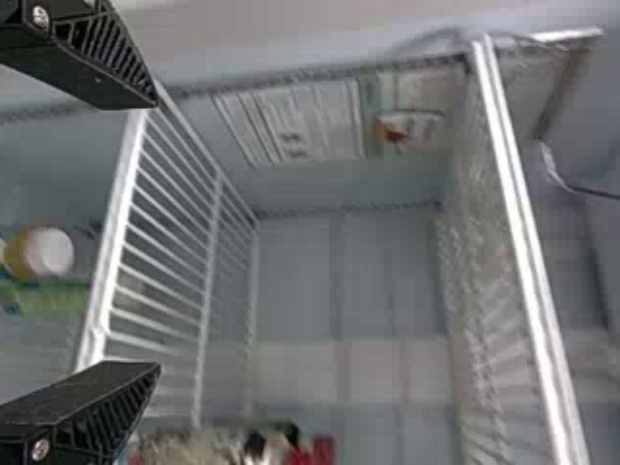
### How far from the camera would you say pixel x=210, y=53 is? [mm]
358 mm

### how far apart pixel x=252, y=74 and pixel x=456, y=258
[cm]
32.2 cm

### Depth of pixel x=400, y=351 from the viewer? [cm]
55.9 cm

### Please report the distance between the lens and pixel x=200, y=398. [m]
0.421 m

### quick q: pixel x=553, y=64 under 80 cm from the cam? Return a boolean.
true

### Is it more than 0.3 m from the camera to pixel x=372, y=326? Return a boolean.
true

